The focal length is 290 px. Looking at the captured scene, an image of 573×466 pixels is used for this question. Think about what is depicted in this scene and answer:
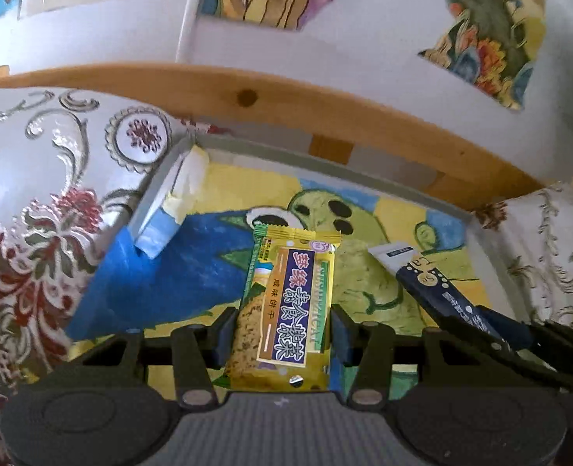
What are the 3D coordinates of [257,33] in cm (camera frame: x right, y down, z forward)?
(-3.4, -24.3, 29.1)

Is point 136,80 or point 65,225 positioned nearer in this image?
point 65,225

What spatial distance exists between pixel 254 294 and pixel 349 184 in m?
0.189

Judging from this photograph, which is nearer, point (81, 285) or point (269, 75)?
point (81, 285)

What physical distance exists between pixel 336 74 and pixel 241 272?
28.1 centimetres

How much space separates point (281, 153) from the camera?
0.914 feet

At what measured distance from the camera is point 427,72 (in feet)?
1.072

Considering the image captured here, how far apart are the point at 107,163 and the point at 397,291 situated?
0.248 metres

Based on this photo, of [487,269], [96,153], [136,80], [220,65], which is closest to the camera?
[96,153]

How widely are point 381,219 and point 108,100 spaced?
0.284 m

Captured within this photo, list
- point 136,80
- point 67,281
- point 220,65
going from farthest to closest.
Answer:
point 220,65 → point 136,80 → point 67,281

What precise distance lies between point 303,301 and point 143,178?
0.147 metres

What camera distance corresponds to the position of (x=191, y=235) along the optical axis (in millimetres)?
214

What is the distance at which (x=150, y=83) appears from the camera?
25.3 centimetres

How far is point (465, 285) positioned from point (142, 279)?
0.300 meters

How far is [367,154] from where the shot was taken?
1.079 feet

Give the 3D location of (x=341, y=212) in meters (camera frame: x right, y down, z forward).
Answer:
(0.053, -0.020, 0.277)

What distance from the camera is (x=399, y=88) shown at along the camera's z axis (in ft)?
1.119

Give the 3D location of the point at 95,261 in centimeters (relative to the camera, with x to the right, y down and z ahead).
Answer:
(-11.3, 1.6, 14.3)

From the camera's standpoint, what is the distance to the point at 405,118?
11.89 inches

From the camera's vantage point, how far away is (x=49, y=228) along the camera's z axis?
0.135 meters

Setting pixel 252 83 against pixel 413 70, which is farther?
pixel 413 70

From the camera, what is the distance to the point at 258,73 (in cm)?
27.3
